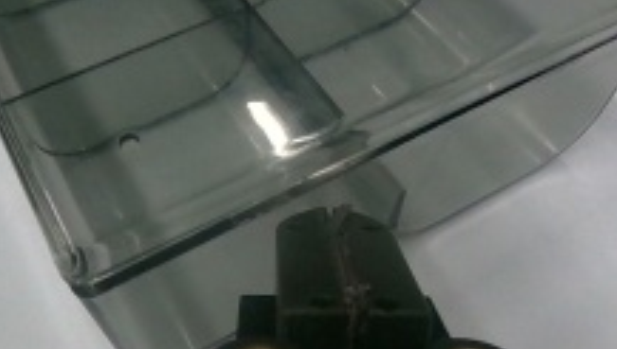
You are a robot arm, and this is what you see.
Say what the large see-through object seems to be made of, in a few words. Clear, slightly grey-tinted plastic
Say which is more distant from the camera: point 385,339 or the box at 263,95. Answer in a sentence. My answer is the box at 263,95.
Tell me the distance between point 174,171 and the box at 263,95. Tell me briefly. About 3.2 cm.
distance camera point 356,165
Answer in a sentence. Point 356,165 sits about 10.2 cm away.
how far between point 356,165 and point 86,219
Tell me briefly. Best guess: 7.1 cm.
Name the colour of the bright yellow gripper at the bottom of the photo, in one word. Black
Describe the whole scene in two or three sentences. A transparent, box-like container with rounded edges and a raised section inside fills much of the view, resting on a plain pale surface. A dark gripper reaches in from the bottom edge, close to the container's rim. The lighting is dim, with a bright reflection on the clear material.
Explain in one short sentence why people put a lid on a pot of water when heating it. A lid traps heat so the water boils sooner.
